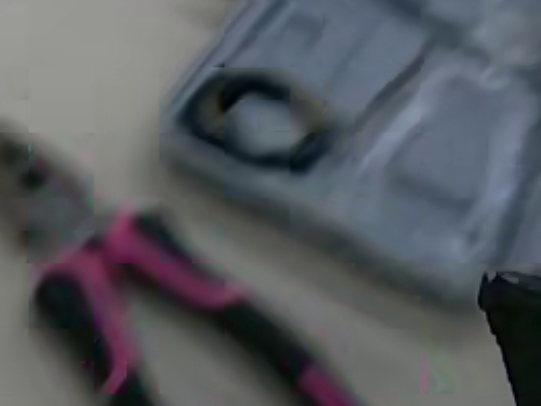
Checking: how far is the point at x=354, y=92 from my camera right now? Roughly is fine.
Maybe 28 centimeters.
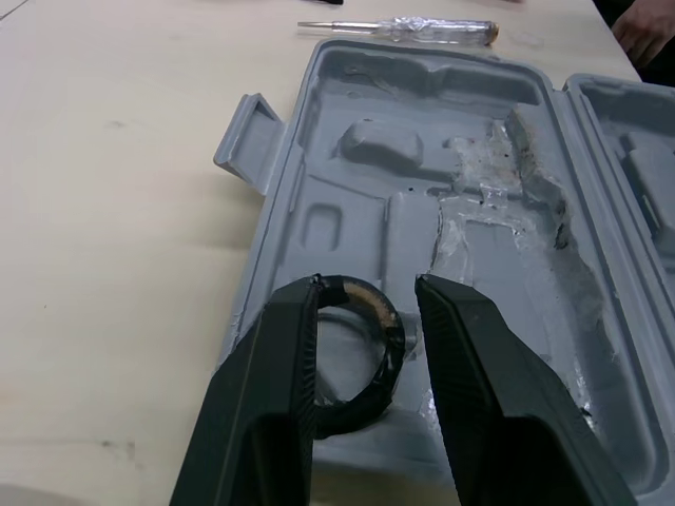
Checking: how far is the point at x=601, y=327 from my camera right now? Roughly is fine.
Maybe 13 centimeters.
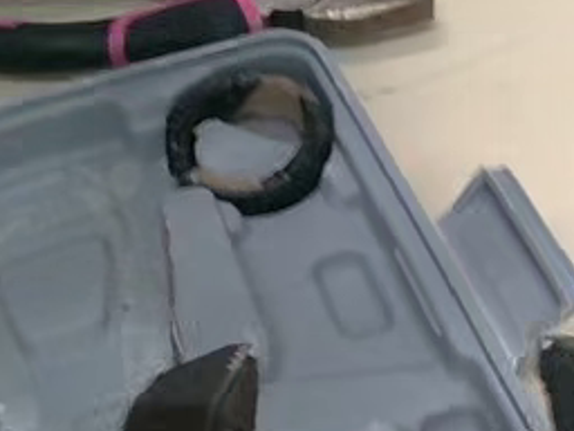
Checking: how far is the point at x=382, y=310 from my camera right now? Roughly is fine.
Maybe 21 centimeters.
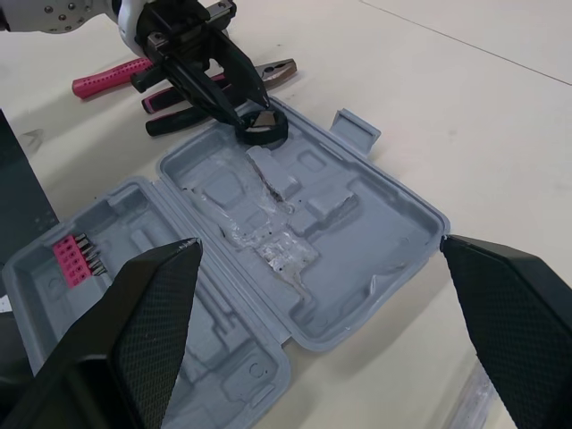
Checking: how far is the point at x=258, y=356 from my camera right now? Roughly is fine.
Maybe 20 centimeters.
